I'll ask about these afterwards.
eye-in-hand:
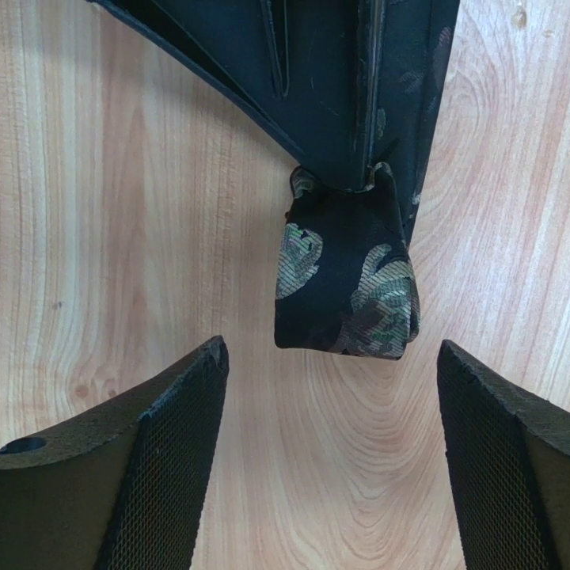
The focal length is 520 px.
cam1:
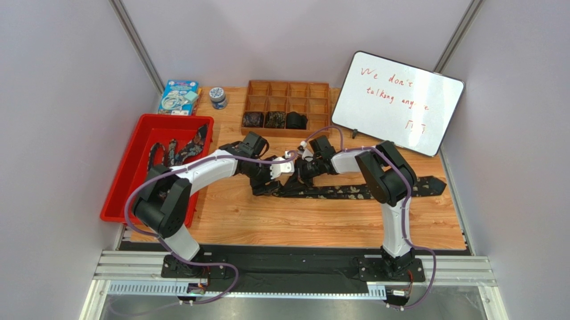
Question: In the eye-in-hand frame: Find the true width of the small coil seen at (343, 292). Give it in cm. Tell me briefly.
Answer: Width-wise, the small coil seen at (343, 292) comes in at 3.4 centimetres.

